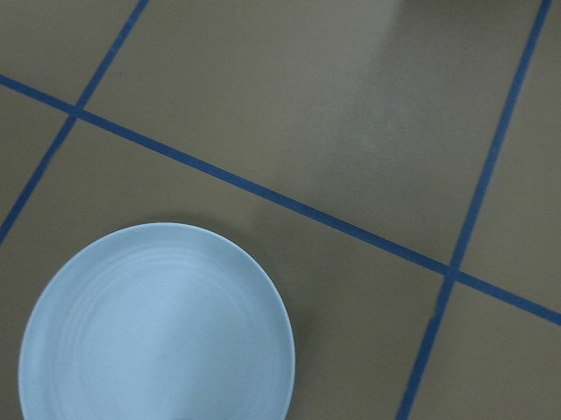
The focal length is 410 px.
In this picture, how far from the camera is pixel (x=369, y=240) (centimetres)? Leave out the unit. -> 38
In this picture, how far from the camera is pixel (x=398, y=342) (centimetres)? Leave out the unit. -> 36
In this picture, how far from the camera is pixel (x=39, y=381) (centimetres)? Leave out the unit. -> 34
